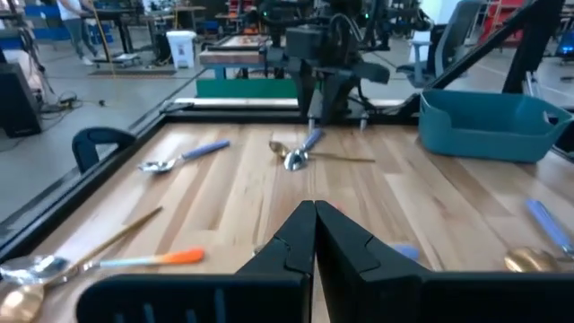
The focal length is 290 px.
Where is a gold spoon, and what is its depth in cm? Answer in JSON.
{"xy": [21, 305], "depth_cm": 24.4}
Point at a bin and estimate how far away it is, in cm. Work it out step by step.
Location: (180, 37)
Opposite edges: (181, 30), (181, 66)
Size in pixels = 66 − 30 = 36 px
True size ≈ 54.7 cm
Distance from the camera = focal length × true size ÷ size in pixels = 290 × 54.7 ÷ 36 = 440.6 cm
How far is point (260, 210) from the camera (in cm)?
36.4
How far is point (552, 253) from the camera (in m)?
0.299
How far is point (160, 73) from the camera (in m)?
4.799
